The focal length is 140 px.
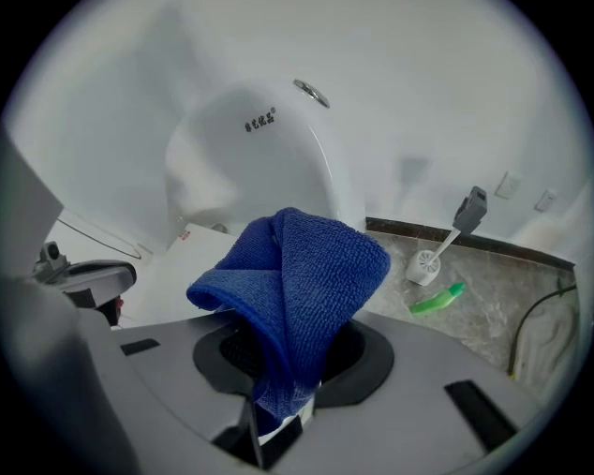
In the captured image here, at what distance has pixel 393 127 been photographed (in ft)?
0.900

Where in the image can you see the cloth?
[297,277]

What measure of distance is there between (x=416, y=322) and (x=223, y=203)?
0.701 meters

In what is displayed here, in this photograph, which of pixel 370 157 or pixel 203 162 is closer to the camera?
pixel 203 162

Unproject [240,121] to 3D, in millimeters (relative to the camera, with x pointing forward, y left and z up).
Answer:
(126, 64, 131)

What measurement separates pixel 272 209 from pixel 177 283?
216 mm

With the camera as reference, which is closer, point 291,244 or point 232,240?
point 291,244

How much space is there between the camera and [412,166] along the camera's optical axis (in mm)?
331

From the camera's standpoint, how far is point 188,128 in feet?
0.510

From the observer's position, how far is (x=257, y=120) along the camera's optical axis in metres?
0.117

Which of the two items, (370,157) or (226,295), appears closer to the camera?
(226,295)

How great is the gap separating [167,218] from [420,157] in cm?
70.5

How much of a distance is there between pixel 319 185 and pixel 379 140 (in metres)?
0.375

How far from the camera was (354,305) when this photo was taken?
0.064m

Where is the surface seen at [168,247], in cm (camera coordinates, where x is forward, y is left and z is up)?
(28.9, 33.0, -2.8)

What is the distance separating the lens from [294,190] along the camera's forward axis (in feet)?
0.503

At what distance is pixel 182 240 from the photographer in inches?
9.68

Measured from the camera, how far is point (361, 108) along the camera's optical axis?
27.2 cm
